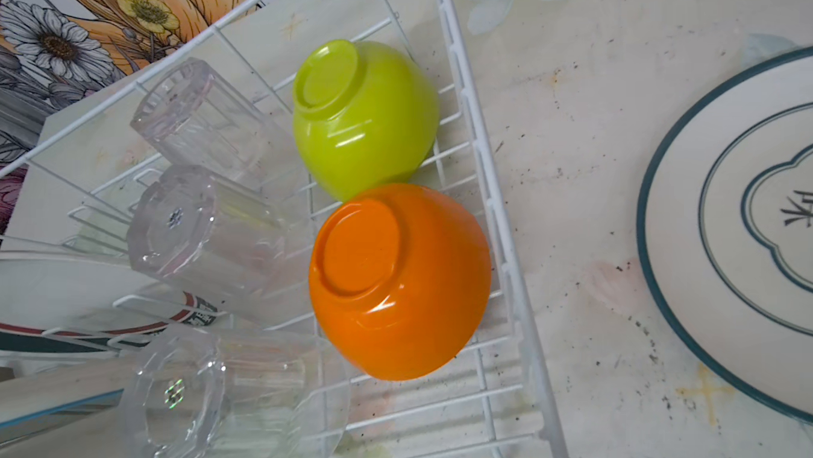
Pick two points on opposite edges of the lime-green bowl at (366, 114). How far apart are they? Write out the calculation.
Actual span ~ 10.1 cm
Opposite edges: (294, 136), (434, 88)
Span in the image = sqrt((434 - 294)**2 + (136 - 88)**2) = 148 px
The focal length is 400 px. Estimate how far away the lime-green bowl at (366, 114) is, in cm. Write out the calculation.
Depth = focal length * actual span / span in the image = 400 * 10.1 / 148 = 27.3 cm
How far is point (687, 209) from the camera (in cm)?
21.6
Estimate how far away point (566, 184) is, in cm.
26.2
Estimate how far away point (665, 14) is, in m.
0.268
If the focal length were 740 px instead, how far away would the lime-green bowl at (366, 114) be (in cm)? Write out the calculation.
Depth = focal length * actual span / span in the image = 740 * 10.1 / 148 = 50.5 cm
